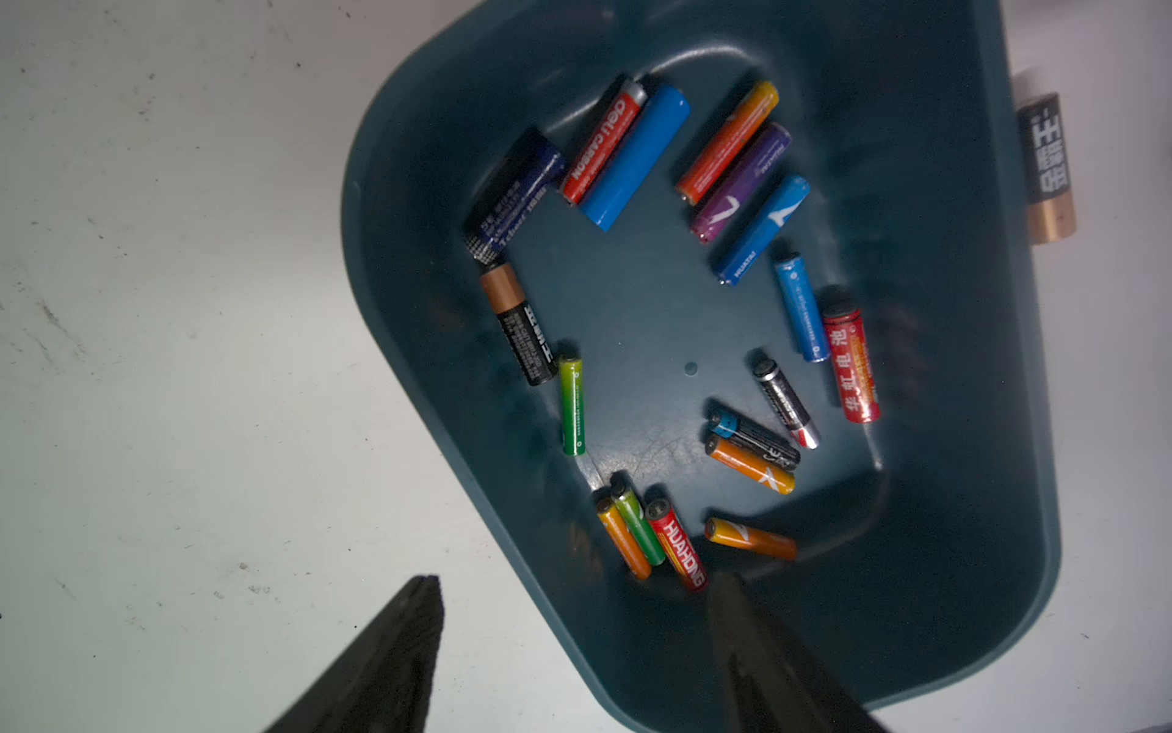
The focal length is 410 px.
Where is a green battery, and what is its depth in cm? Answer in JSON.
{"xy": [567, 364], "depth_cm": 17.3}
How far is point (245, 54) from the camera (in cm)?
15.0
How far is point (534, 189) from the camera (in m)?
0.149
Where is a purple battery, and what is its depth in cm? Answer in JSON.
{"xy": [751, 171], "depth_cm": 14.8}
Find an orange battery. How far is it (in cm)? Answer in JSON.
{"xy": [759, 102], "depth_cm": 14.2}
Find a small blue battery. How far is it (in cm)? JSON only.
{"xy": [665, 113], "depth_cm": 14.0}
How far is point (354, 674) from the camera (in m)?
0.065
